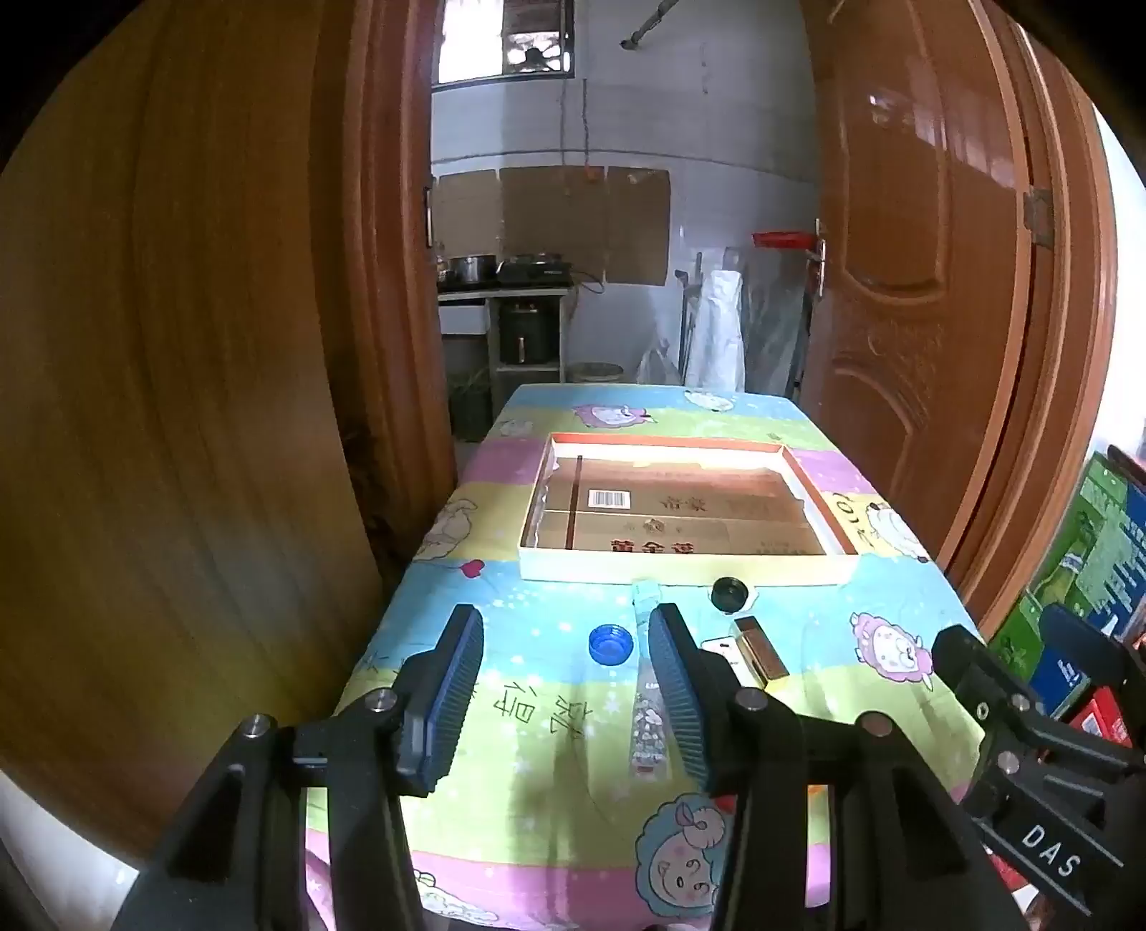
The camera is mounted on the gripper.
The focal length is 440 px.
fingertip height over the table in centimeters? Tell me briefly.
The tool tip's height over the table is 14.6 cm.
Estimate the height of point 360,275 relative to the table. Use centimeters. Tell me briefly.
Measured up from the table, point 360,275 is at 24.3 cm.
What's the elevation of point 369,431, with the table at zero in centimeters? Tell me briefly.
Point 369,431 is 11.0 cm above the table.
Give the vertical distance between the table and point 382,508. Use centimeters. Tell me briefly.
Measured up from the table, point 382,508 is at 4.3 cm.
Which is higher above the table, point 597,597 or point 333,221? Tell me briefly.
The one that's higher is point 333,221.
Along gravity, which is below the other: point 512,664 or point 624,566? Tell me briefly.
The one that's lower is point 512,664.
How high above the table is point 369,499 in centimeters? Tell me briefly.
Measured up from the table, point 369,499 is at 5.3 cm.
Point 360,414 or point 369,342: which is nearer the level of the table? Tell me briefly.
Of point 360,414 and point 369,342, point 360,414 is lower.
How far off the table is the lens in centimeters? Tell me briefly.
The camera is 24.5 cm above the table.
